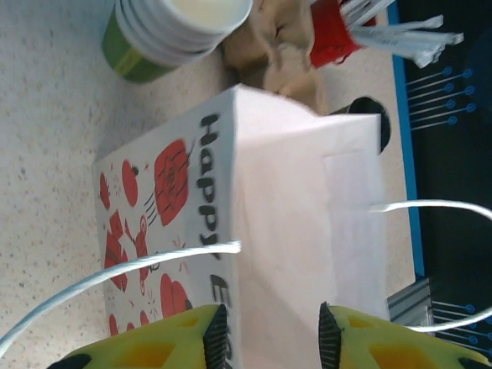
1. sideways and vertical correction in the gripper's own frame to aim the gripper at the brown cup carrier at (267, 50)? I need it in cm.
1cm to the left, 6cm up.
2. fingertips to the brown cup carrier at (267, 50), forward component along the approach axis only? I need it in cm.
34cm.
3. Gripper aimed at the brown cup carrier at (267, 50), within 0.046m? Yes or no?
No.
